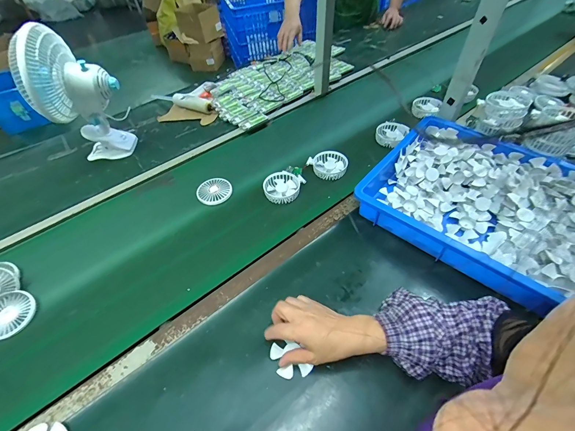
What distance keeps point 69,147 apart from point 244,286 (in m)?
0.820

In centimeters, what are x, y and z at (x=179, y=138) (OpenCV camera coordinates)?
(-35.2, -25.2, 92.2)

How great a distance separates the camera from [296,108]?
1027 mm

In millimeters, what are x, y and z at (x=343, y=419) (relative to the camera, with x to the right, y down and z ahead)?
(82, 297, 413)

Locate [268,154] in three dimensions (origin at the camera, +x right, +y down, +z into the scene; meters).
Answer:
(-0.062, -0.204, 0.945)

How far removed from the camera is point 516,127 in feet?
2.247

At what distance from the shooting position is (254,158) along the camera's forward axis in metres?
0.919

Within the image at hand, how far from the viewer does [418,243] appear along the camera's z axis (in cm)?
57.7

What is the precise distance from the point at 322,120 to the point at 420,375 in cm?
92.8

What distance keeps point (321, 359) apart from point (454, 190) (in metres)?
0.497

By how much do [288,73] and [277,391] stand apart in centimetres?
111.4

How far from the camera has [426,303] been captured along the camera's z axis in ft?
1.373

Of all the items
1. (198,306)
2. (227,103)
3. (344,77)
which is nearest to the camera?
(198,306)

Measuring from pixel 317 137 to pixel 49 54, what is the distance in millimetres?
799

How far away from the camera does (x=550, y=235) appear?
569 mm

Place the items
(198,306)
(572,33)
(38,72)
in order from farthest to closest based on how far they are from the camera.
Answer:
(572,33) > (38,72) > (198,306)

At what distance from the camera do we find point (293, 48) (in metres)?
1.286

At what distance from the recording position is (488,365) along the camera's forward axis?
373 mm

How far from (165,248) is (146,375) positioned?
291 mm

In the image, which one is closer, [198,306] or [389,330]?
[389,330]

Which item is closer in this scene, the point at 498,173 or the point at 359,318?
the point at 359,318

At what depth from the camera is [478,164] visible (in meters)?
0.671

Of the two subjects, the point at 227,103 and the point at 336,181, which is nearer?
the point at 336,181
